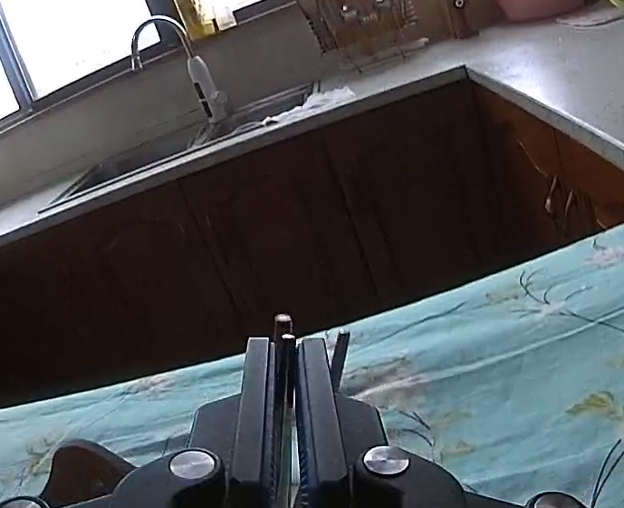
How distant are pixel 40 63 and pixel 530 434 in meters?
2.09

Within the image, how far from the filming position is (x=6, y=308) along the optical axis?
1434 mm

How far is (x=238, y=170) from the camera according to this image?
126.8 centimetres

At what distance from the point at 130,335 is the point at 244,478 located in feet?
4.86

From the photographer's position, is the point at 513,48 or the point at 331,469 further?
the point at 513,48

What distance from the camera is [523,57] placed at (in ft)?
3.37

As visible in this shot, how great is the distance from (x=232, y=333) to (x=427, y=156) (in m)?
0.68

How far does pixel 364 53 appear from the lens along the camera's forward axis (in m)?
1.50

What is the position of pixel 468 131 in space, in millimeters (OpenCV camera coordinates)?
(362, -274, 1226)

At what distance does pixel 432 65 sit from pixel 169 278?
83.4cm

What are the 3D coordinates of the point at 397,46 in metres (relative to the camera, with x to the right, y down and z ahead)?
(0.248, -0.582, 1.500)

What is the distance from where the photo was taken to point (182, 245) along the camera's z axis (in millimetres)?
1351

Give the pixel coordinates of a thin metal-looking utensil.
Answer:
[285, 458]

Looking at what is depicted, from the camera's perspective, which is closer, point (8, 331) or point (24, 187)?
point (8, 331)

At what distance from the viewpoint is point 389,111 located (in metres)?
1.21

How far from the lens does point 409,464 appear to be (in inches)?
3.12

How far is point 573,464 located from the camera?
0.29 metres
